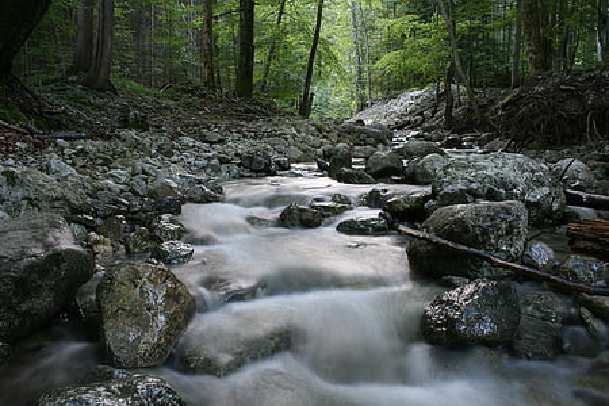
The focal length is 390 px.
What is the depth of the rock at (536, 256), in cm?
327.7
